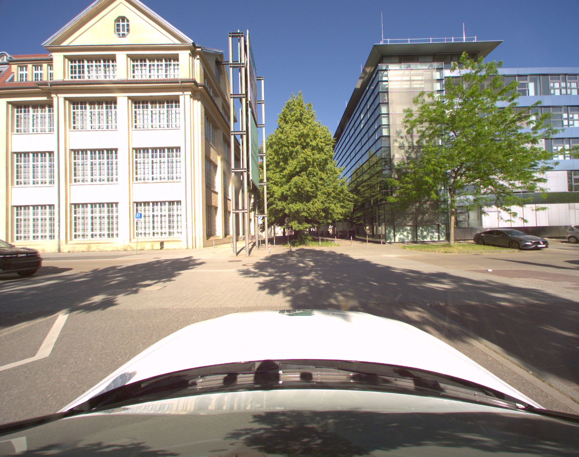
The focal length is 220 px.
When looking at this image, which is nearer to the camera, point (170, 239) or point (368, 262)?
point (368, 262)

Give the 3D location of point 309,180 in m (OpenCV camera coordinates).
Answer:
(1.28, -3.78, 17.89)

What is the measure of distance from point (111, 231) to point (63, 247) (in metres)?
4.13

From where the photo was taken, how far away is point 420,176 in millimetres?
15896

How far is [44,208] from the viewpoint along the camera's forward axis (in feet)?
71.1

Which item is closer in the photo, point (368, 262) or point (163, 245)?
point (368, 262)

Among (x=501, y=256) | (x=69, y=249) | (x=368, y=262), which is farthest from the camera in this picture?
(x=69, y=249)

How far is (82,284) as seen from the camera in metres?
6.83

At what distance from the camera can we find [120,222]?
67.6ft

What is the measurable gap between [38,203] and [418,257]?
33879 mm

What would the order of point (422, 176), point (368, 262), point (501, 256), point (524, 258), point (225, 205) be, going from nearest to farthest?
point (368, 262)
point (524, 258)
point (501, 256)
point (422, 176)
point (225, 205)

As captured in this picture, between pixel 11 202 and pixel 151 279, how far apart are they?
27108mm

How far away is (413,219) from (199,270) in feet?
64.0

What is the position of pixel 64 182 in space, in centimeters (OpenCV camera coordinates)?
(-2191, -425, 2072)

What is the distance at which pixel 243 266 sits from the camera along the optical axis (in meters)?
10.2

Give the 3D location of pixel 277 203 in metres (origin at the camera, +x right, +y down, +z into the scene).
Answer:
(-1.36, -2.04, 18.79)

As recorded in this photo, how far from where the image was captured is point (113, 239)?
21.1m

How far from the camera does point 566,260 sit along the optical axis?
409 inches

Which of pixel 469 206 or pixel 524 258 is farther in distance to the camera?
pixel 469 206

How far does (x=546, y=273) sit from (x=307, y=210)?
13215mm

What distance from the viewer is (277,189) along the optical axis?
755 inches

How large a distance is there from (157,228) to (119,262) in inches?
397

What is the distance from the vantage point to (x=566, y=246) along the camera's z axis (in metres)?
16.0
